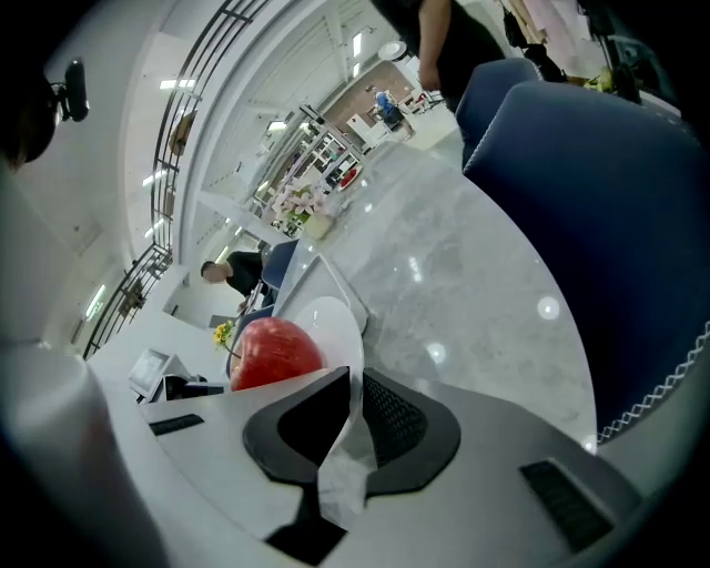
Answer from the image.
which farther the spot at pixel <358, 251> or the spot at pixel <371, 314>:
The spot at pixel <358, 251>.
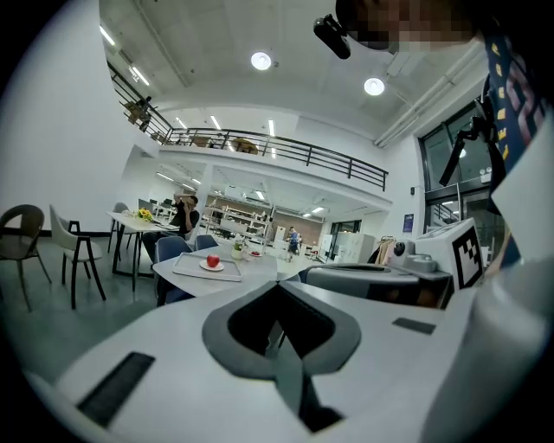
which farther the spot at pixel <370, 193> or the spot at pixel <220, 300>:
The spot at pixel <370, 193>.
